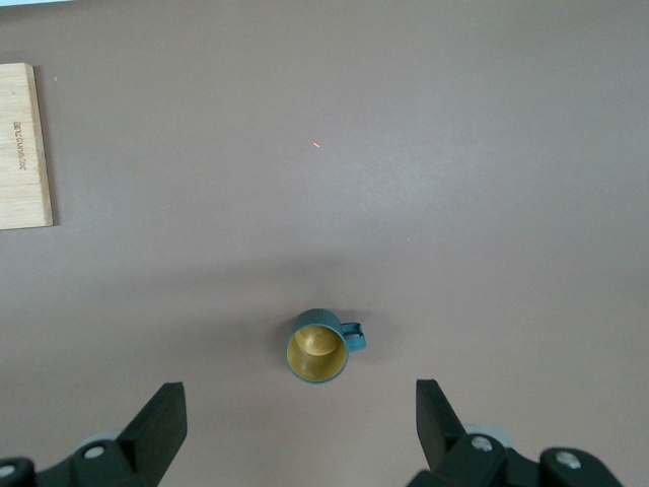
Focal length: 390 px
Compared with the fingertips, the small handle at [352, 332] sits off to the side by 0.052 m right.
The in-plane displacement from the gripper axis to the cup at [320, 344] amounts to 0.006 m right and 0.142 m down.
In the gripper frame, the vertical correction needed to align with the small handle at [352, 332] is 0.115 m down.
